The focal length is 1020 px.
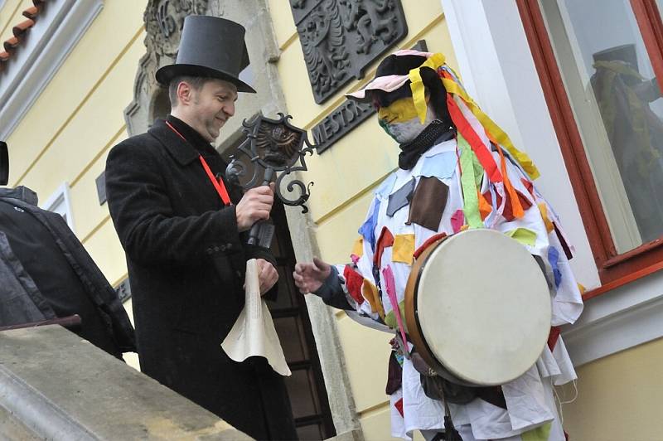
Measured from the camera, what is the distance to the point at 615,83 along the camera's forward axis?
3.69m

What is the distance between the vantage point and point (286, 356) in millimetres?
5887

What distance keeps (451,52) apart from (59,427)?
2446 mm

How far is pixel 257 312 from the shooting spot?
3135 mm

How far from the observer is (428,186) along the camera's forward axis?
130 inches

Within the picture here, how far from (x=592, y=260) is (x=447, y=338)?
0.90 m

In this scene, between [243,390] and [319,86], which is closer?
[243,390]

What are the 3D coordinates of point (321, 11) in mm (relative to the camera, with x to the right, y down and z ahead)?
(-50, -1011, 4918)

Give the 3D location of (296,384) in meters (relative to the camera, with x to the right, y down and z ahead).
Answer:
(-0.20, 0.95, 5.90)

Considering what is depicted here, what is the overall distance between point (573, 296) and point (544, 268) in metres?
0.15

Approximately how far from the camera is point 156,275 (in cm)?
323

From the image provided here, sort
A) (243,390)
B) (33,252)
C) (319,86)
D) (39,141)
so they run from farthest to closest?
(39,141) → (319,86) → (33,252) → (243,390)

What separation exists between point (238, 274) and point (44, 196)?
5365 mm

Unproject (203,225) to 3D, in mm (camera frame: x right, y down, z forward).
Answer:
(-388, 14, 3086)

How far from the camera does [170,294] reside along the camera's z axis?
10.5ft

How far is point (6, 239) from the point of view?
12.3 feet

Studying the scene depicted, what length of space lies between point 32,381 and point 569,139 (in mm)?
2203

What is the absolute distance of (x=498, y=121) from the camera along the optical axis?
3.85 meters

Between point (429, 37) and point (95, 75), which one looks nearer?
point (429, 37)

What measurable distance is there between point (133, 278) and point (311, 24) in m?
2.11

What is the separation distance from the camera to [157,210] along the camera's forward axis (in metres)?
3.20

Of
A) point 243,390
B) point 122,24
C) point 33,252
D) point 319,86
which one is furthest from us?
point 122,24

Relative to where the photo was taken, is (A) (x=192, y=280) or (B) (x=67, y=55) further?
(B) (x=67, y=55)
